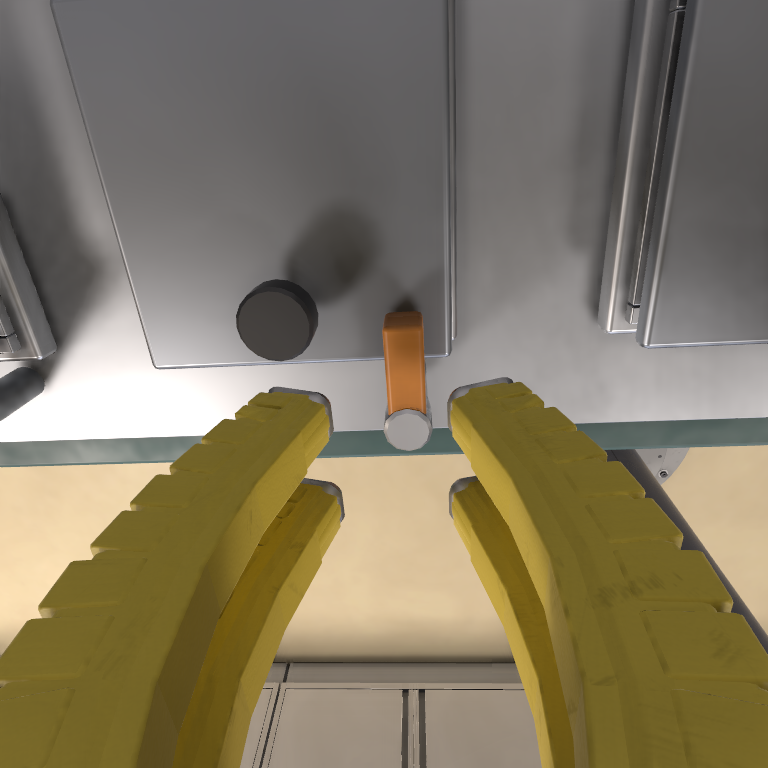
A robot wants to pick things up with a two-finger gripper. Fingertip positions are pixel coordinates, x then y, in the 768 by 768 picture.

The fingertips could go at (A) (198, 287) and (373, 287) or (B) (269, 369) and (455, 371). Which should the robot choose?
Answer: A

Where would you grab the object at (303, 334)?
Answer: [[230, 267], [340, 347]]

